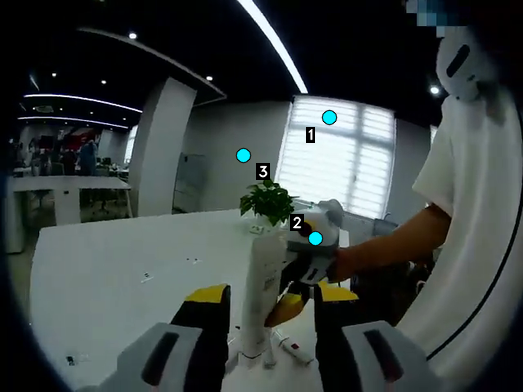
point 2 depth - 0.2 m
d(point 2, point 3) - 2.9 m
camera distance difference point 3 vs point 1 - 0.6 m
